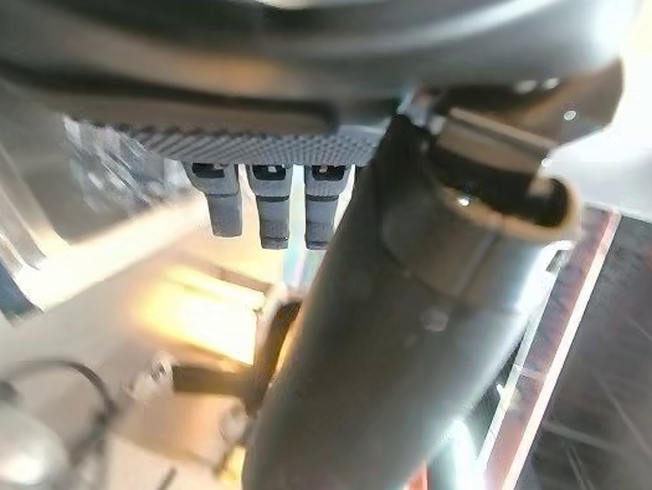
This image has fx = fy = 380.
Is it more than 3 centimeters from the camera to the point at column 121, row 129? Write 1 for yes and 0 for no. 1
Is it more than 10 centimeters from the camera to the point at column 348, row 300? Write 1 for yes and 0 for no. 0
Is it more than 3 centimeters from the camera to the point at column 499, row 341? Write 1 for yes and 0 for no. 1
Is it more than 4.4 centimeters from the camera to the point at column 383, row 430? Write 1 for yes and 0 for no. 1
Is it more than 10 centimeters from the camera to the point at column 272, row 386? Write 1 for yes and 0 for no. 0
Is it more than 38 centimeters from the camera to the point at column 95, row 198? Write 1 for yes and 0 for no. 1
